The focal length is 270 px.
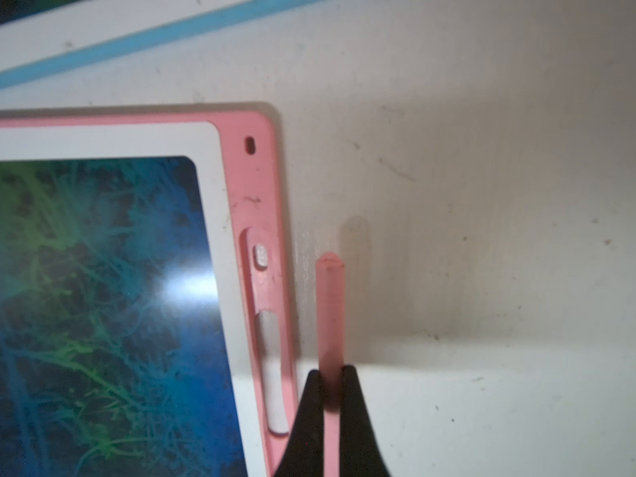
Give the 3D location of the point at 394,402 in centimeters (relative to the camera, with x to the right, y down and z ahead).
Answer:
(3.2, 6.3, 11.0)

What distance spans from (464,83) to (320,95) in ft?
0.138

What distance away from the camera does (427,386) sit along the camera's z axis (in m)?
0.108

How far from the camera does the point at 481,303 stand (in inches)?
3.79

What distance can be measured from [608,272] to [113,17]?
0.564ft

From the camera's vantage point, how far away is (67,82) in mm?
79

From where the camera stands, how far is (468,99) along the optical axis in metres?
0.078

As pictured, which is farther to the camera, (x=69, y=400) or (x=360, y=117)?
(x=69, y=400)

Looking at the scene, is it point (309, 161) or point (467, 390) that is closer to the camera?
point (309, 161)

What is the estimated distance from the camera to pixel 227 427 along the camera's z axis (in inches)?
4.50

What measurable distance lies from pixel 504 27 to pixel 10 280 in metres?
0.175

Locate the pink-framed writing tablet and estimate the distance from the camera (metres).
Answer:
[255,181], 0.085 metres

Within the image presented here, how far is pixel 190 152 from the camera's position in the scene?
0.274 ft

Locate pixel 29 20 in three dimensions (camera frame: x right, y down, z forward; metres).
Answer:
(-0.079, -0.055, 0.074)

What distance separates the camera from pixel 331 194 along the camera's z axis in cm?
8.7

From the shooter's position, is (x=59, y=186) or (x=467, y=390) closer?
(x=59, y=186)

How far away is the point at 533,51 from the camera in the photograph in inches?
2.91

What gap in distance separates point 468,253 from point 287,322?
2.69 inches
